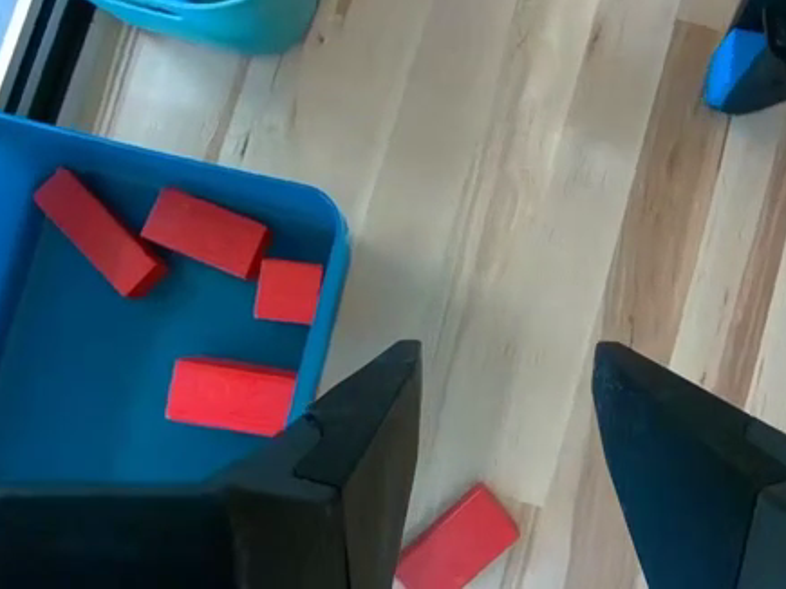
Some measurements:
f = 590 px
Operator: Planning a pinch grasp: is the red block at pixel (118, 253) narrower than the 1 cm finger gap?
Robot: No
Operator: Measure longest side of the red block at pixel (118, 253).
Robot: 7.8 cm
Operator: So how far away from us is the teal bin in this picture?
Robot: 26.8 cm
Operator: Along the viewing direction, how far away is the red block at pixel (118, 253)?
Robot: 29.7 cm
